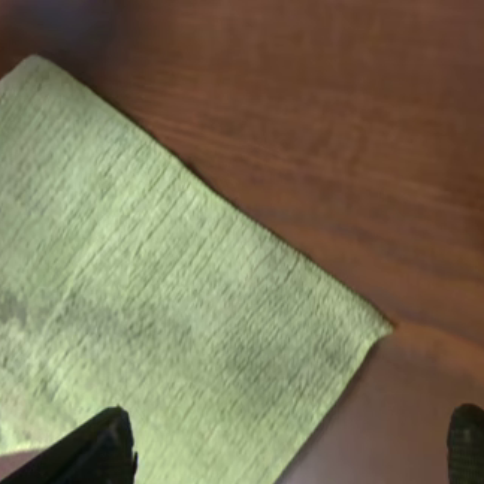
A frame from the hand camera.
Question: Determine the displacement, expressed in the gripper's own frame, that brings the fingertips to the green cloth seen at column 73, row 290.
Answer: left by 4.8 in, then down by 2.3 in, then forward by 7.0 in

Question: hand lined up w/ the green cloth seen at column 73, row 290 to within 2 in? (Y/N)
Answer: N

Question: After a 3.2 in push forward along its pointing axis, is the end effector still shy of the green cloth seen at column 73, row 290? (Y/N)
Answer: Y

